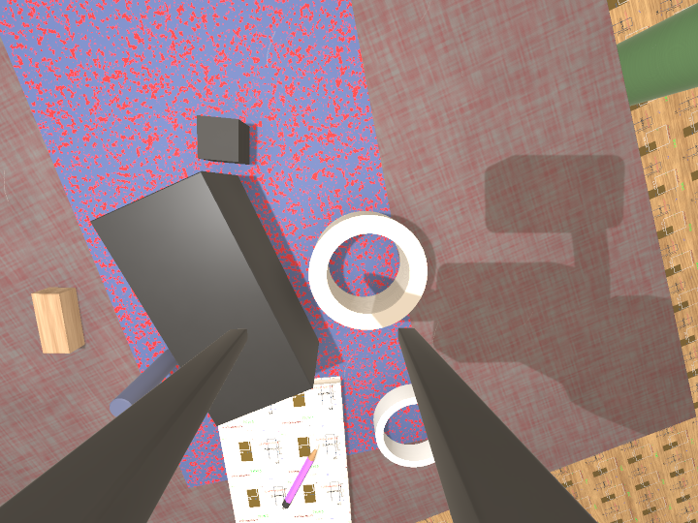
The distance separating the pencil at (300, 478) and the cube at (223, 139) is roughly thirty-seven centimetres.
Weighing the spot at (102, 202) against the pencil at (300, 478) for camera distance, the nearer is the spot at (102, 202).
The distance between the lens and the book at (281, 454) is thirty-seven centimetres.
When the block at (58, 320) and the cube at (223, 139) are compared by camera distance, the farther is the block.
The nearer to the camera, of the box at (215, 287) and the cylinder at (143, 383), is the box.
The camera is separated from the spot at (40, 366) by thirty-five centimetres.
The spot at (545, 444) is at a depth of forty centimetres.
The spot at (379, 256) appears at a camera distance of thirty-four centimetres.
